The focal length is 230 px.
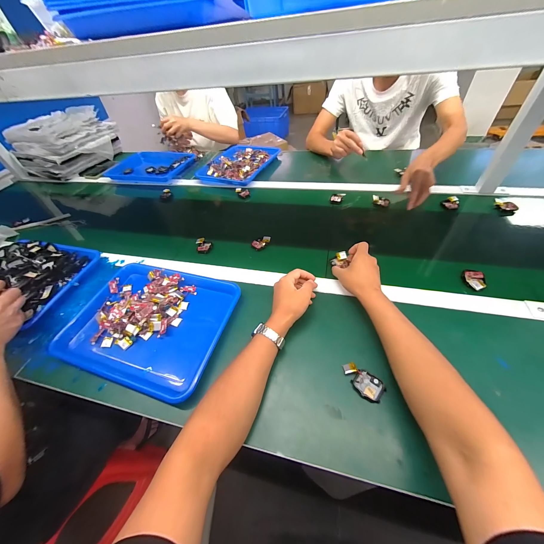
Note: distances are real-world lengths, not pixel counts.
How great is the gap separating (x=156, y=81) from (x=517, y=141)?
0.85 metres

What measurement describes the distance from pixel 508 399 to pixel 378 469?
0.753 ft

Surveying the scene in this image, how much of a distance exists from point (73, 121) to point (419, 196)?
134.9 centimetres

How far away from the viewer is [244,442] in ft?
1.12

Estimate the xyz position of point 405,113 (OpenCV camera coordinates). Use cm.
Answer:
(50.1, -59.7, 87.2)

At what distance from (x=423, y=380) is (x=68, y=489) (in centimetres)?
74.2

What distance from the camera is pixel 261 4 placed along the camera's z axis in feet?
0.86

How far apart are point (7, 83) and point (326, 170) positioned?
0.80 m

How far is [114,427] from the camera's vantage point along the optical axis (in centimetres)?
58.6

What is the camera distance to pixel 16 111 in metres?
0.98

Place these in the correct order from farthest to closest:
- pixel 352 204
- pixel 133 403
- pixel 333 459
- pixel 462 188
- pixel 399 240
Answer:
pixel 399 240 → pixel 352 204 → pixel 462 188 → pixel 133 403 → pixel 333 459

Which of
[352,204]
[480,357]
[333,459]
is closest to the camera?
[333,459]

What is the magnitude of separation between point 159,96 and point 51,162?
1.836 ft

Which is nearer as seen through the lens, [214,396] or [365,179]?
[214,396]

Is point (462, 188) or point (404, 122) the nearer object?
point (462, 188)

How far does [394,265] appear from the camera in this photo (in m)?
1.16

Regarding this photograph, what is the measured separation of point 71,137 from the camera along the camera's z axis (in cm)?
97.5

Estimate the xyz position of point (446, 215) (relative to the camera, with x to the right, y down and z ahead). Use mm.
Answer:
(675, -218, 893)

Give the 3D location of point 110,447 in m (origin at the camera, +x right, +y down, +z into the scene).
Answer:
(-0.406, 0.442, 0.583)

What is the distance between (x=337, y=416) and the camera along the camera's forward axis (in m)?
0.36

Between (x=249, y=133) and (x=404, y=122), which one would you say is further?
(x=249, y=133)

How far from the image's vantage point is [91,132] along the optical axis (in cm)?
102.9

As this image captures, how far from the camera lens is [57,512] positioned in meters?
0.49
